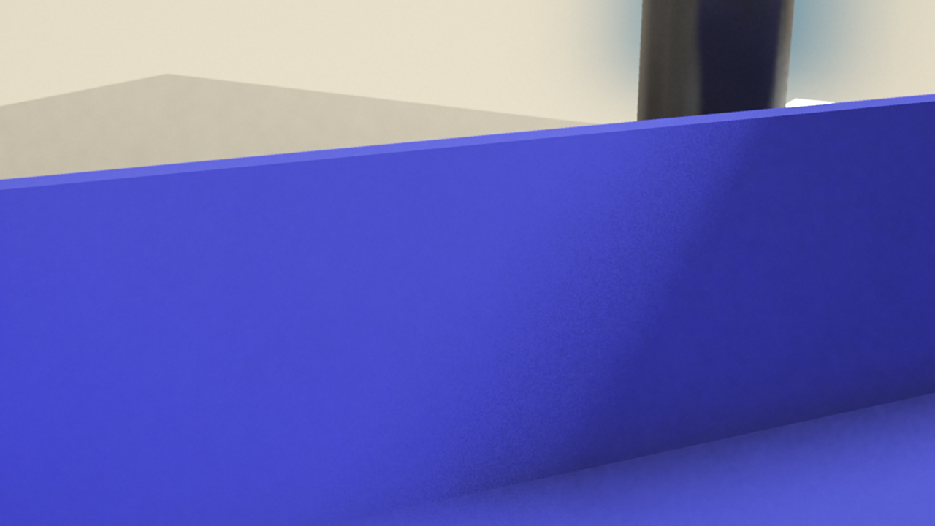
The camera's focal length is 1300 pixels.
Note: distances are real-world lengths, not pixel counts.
| point (762, 497)–point (379, 304) distance | 8.8 centimeters |
| point (222, 145) depth (from camera) | 478.1 centimeters |
| measured depth of point (762, 497) | 26.2 centimeters |
| point (228, 280) or point (370, 141) farther away | point (370, 141) |
| point (379, 304) distance from viewpoint | 24.2 centimeters |
| closer to camera (point (672, 286) vs point (19, 183)) | point (19, 183) |
